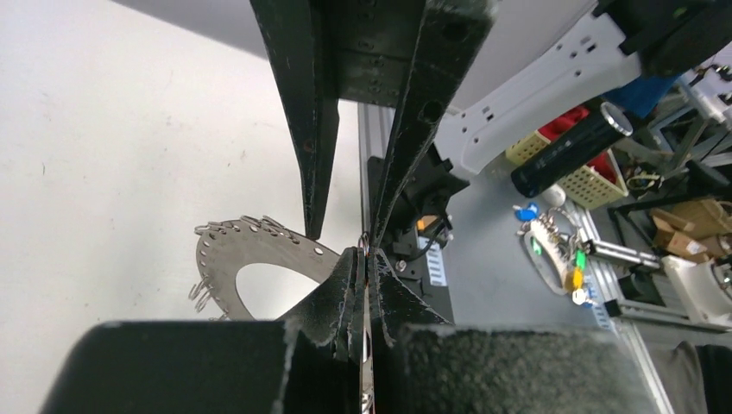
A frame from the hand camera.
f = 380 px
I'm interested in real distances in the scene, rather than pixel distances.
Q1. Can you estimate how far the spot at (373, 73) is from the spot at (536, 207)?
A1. approx 65.8 centimetres

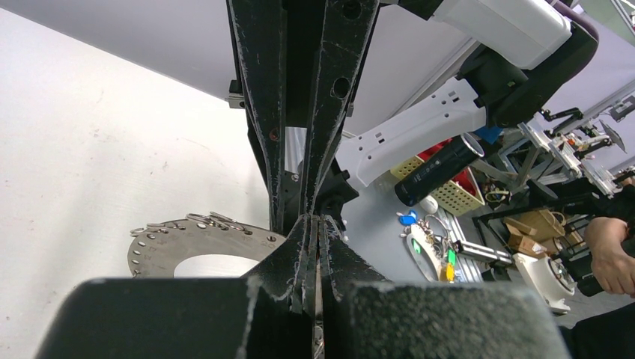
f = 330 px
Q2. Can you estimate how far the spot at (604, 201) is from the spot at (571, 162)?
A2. approx 44.6 centimetres

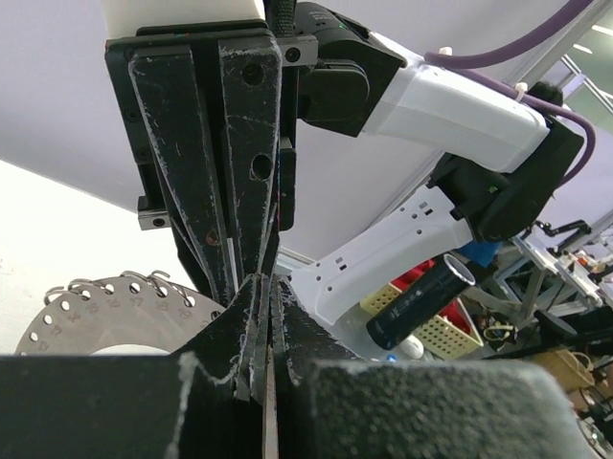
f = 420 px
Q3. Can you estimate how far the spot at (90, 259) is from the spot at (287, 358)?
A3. approx 51.2 centimetres

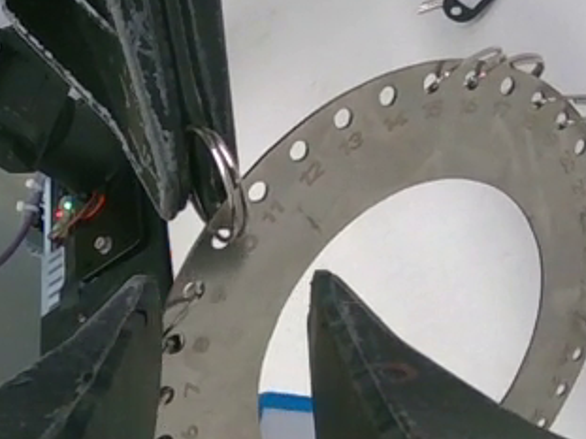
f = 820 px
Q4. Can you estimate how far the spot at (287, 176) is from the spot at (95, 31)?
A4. approx 5.4 centimetres

